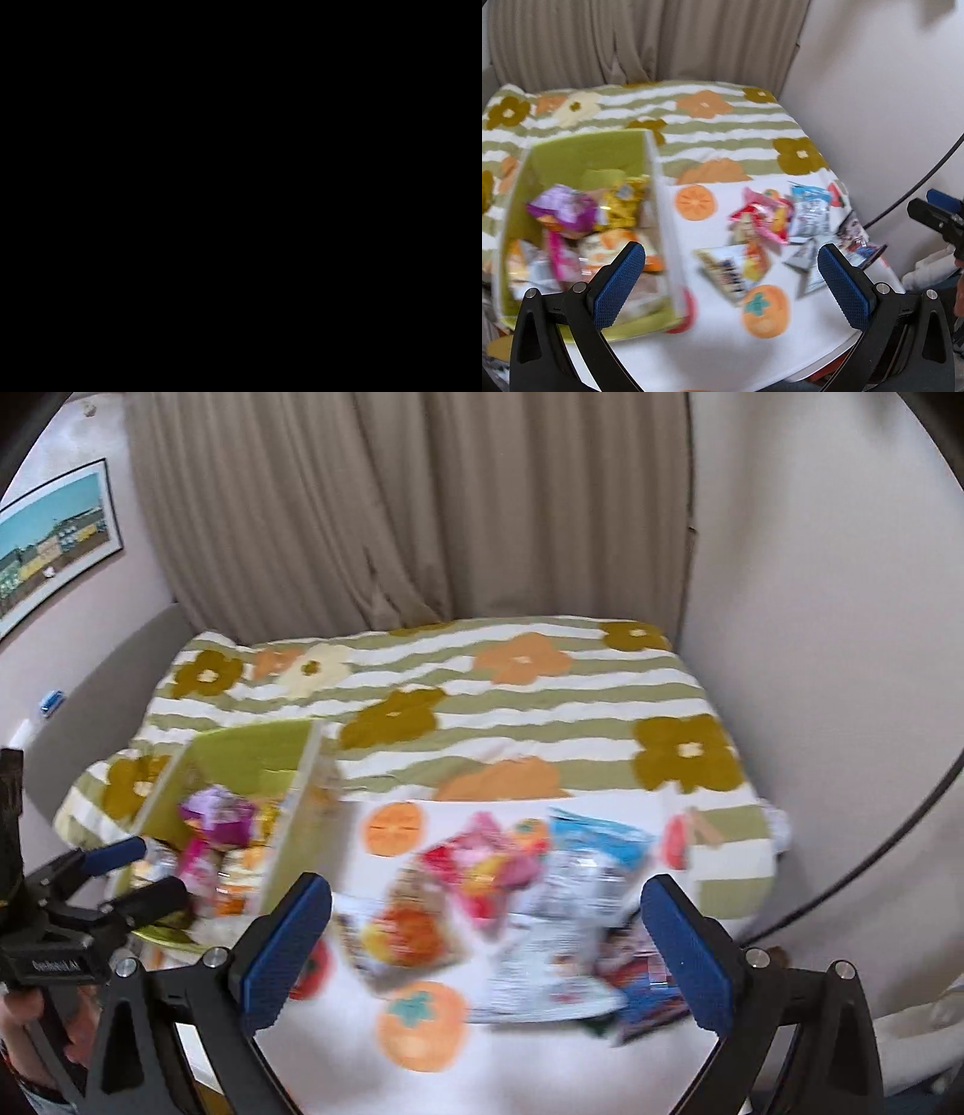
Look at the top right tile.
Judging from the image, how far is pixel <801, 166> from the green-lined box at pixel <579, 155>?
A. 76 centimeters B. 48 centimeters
A
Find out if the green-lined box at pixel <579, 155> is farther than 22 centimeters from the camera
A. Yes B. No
A
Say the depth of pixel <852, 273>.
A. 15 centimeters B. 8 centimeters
B
